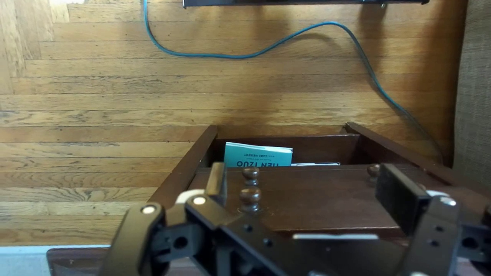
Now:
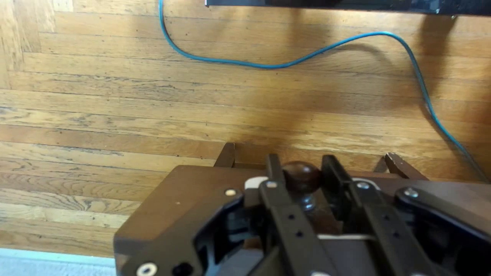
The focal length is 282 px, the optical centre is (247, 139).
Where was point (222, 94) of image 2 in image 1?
[203, 83]
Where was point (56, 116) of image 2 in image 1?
[56, 115]
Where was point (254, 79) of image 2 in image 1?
[229, 68]
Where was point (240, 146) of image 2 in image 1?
[221, 128]
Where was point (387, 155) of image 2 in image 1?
[347, 125]
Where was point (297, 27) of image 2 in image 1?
[260, 23]
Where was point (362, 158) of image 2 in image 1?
[326, 129]
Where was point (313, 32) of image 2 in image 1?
[274, 25]
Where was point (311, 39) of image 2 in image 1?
[273, 32]
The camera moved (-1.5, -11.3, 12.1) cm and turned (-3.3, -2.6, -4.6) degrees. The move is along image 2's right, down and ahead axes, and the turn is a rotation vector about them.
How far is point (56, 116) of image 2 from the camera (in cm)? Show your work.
Same point in image 1: (56, 115)
Lens distortion: small
Corrected for the turn = (56, 115) rotated by (3.3, 2.6, 4.6) degrees = (76, 85)
Parallax in y = 85 - 116 = -31 px
Pixels from centre = 85 - 139 = -54 px
Depth = (focal length · move down - pixels from centre · move ahead) / parallax = (282 · (-11.3) - (-54) · 12.1) / (-31) = (-3186.6 - (-653.4)) / (-31) = -2533.2 / (-31) = 81.7 cm
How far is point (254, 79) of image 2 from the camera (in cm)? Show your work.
Same point in image 1: (229, 68)
Lens distortion: small
Corrected for the turn = (229, 68) rotated by (3.3, 2.6, 4.6) degrees = (248, 50)
Parallax in y = 50 - 79 = -29 px
Pixels from centre = 50 - 139 = -89 px
Depth = (focal length · move down - pixels from centre · move ahead) / parallax = (282 · (-11.3) - (-89) · 12.1) / (-29) = (-3186.6 - (-1076.9)) / (-29) = -2109.7 / (-29) = 72.7 cm
